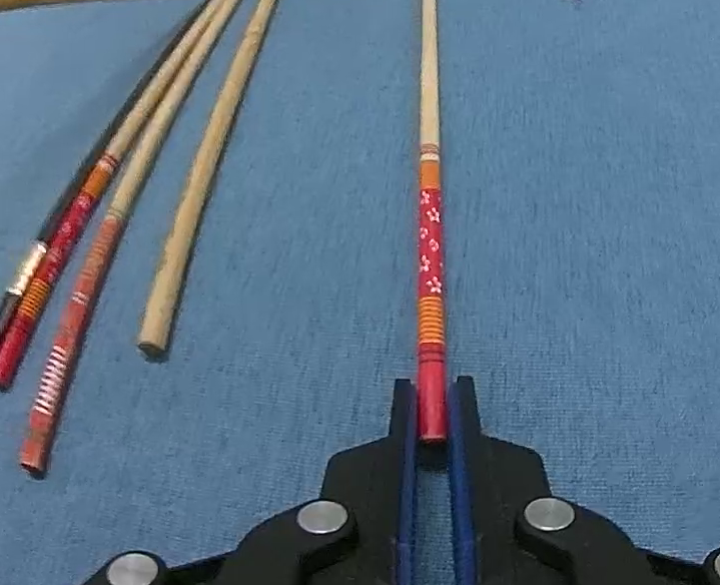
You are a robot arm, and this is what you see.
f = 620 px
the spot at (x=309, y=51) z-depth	225 millimeters
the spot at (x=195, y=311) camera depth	160 millimeters
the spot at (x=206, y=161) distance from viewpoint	186 millimeters
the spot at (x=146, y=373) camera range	151 millimeters
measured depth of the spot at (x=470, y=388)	118 millimeters
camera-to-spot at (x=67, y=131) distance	222 millimeters
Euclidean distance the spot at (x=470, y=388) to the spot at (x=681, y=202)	89 millimeters
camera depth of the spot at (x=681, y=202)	155 millimeters
